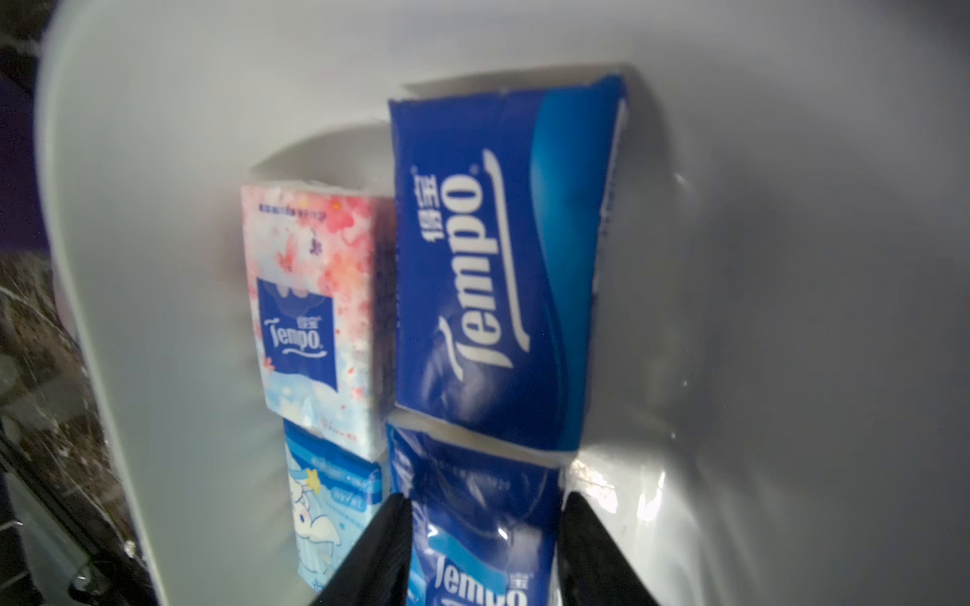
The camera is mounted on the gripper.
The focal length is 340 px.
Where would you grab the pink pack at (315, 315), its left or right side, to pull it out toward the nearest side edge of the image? Left
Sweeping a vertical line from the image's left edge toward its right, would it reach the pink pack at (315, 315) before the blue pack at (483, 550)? Yes
